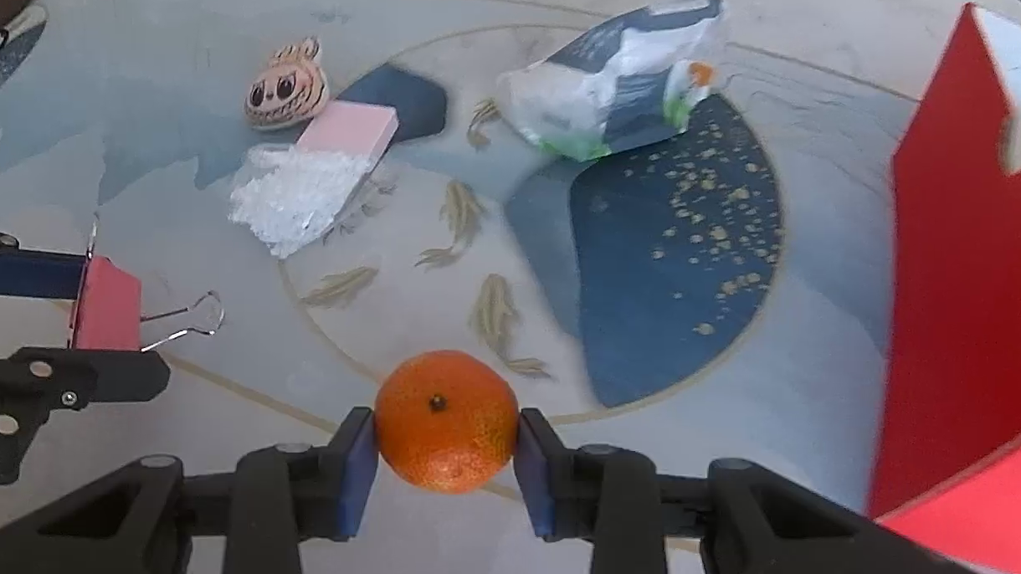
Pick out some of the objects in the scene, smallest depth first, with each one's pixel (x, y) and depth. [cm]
clear crumpled plastic: [289, 197]; 26.9 cm
pink cartoon face toy: [293, 87]; 30.9 cm
pink rectangular box: [349, 128]; 31.0 cm

